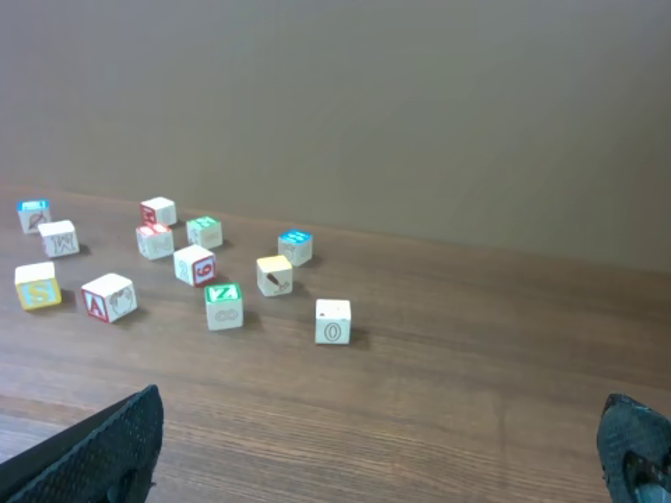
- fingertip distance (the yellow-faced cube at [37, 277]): 439 mm
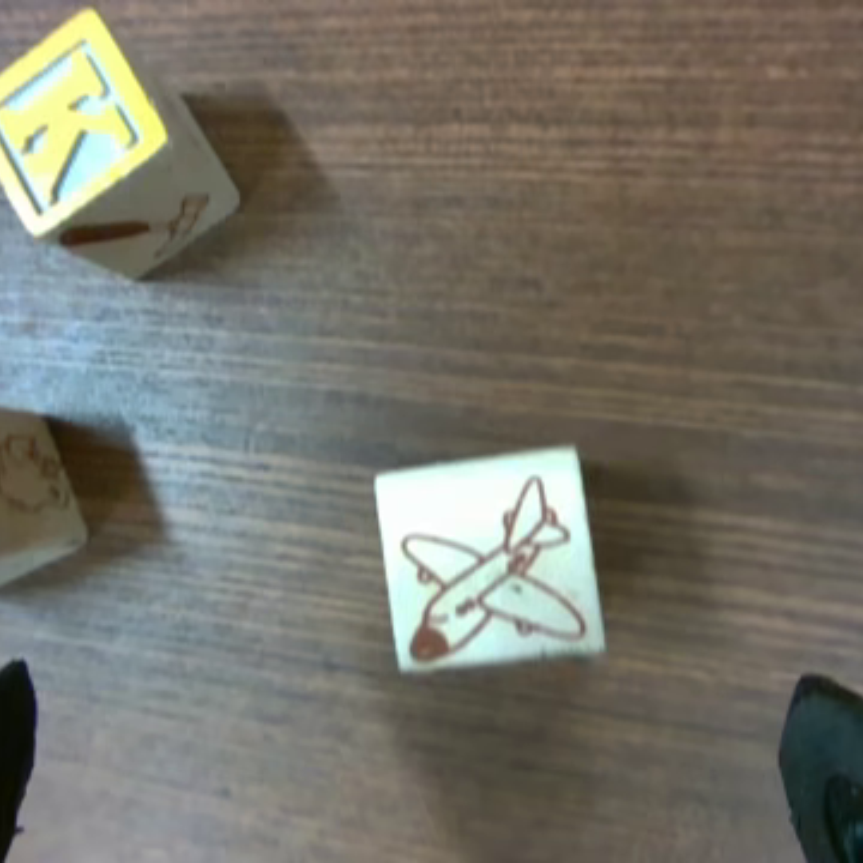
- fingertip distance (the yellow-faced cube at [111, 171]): 97 mm
